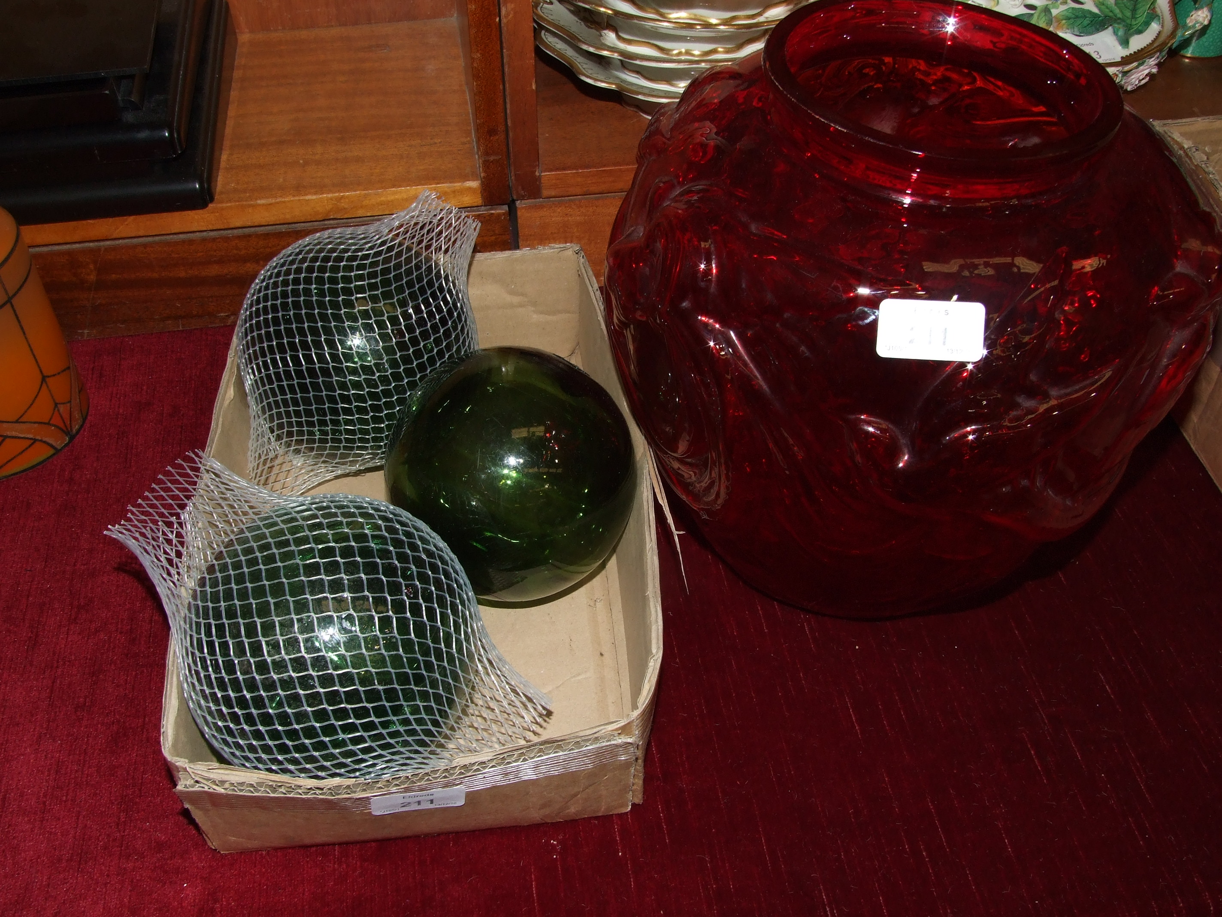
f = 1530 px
How wide must the gripper open to fit around the green glass float in net at pixel [324, 629]? Approximately 6.3 inches.
From the camera, how far is the green glass float in net at pixel [324, 629]? Approximately 31.5 inches.
